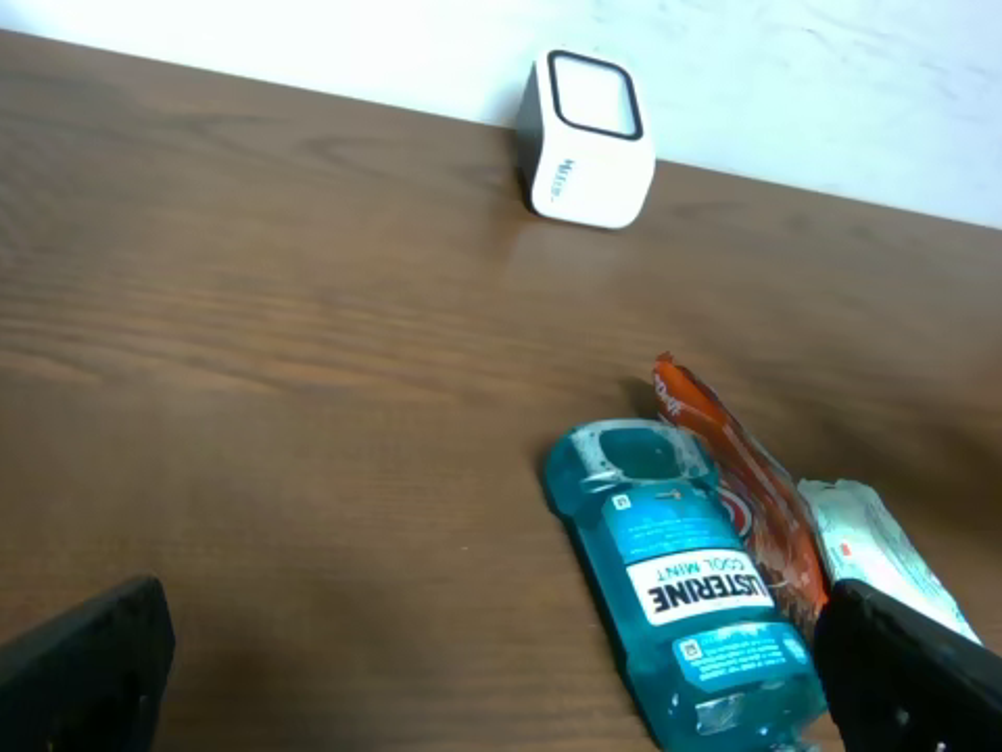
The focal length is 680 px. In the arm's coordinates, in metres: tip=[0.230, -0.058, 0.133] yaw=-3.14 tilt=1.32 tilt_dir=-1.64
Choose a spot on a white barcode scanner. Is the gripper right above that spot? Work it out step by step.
White barcode scanner: at (583, 143)
Spot straight below the gripper: below the image
Error right in the image ≈ 0.087 m
Error up in the image ≈ 0.401 m
Image right, in the arm's axes = (cos(yaw), sin(yaw)) = (cos(-3.14), sin(-3.14)) = (-1.000, -0.002)
Image up, in the arm's axes = (-sin(yaw), cos(yaw)) = (0.002, -1.000)
Move = error right × image right + error up × image up = 0.087 × (-1.000, -0.002) + 0.401 × (0.002, -1.000) = (-0.086, -0.401) m
Target = tip + move = (0.230, -0.058) + (-0.086, -0.401) = (0.144, -0.459) m
Distance to move = √((-0.086)² + (-0.401)²) = 0.410 m
Lined up (within 0.02 m)? 0.410 ≥ 0.02, so no
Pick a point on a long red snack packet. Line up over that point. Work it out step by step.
Long red snack packet: at (760, 498)
Spot straight below the gripper: below the image
Error right in the image ≈ 0.158 m
Error up in the image ≈ 0.142 m
Image right, in the arm's axes = (cos(yaw), sin(yaw)) = (cos(-3.14), sin(-3.14)) = (-1.000, -0.002)
Image up, in the arm's axes = (-sin(yaw), cos(yaw)) = (0.002, -1.000)
Move = error right × image right + error up × image up = 0.158 × (-1.000, -0.002) + 0.142 × (0.002, -1.000) = (-0.158, -0.142) m
Target = tip + move = (0.230, -0.058) + (-0.158, -0.142) = (0.072, -0.200) m
Distance to move = √((-0.158)² + (-0.142)²) = 0.212 m
Lined up before the move (within 0.02 m)? 0.212 ≥ 0.02, so no
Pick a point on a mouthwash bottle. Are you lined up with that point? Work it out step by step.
Mouthwash bottle: at (708, 646)
Spot straight below the gripper: below the image
Error right in the image ≈ 0.112 m
Error up in the image ≈ 0.066 m
Image right, in the arm's axes = (cos(yaw), sin(yaw)) = (cos(-3.14), sin(-3.14)) = (-1.000, -0.002)
Image up, in the arm's axes = (-sin(yaw), cos(yaw)) = (0.002, -1.000)
Move = error right × image right + error up × image up = 0.112 × (-1.000, -0.002) + 0.066 × (0.002, -1.000) = (-0.112, -0.066) m
Target = tip + move = (0.230, -0.058) + (-0.112, -0.066) = (0.118, -0.124) m
Distance to move = √((-0.112)² + (-0.066)²) = 0.130 m
Lined up (within 0.02 m)? 0.130 ≥ 0.02, so no
